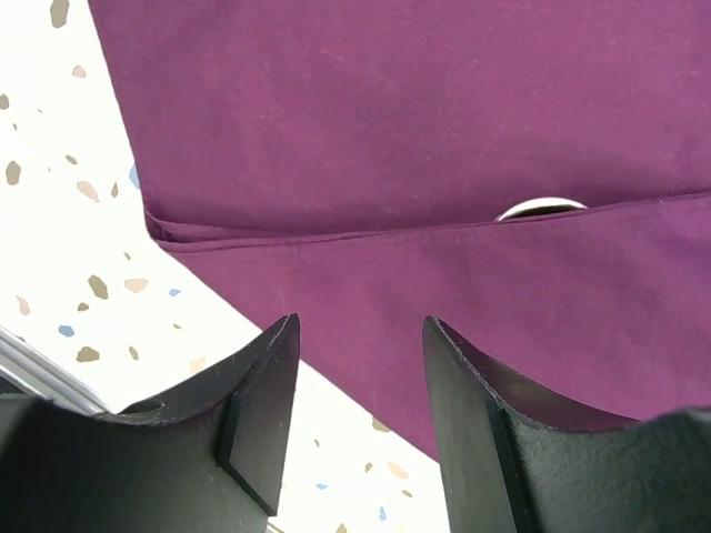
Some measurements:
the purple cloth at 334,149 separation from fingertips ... 140 mm
